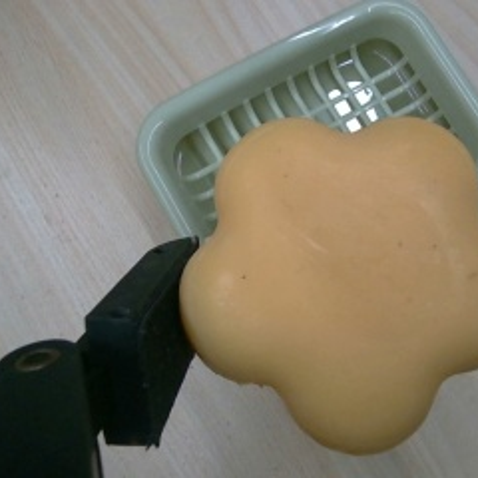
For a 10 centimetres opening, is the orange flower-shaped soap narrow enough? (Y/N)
Y
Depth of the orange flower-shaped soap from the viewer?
Around 6.9 centimetres
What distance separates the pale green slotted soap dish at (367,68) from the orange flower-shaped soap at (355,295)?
Around 13.4 centimetres
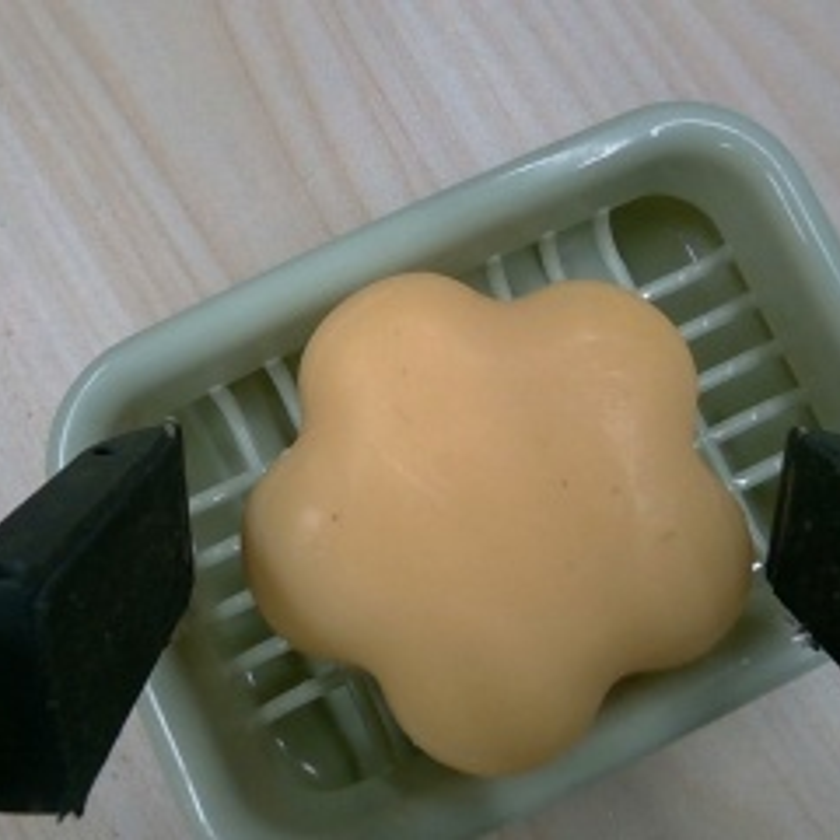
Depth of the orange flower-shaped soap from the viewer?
Around 8.6 centimetres
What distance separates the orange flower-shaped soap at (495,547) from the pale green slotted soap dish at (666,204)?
Around 7.2 centimetres
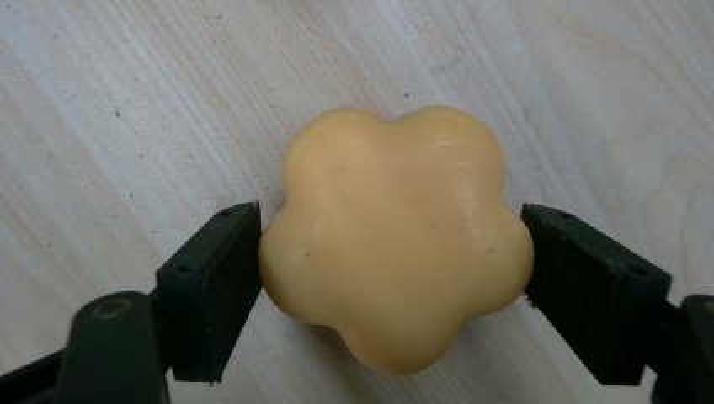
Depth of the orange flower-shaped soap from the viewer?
Around 6.9 centimetres
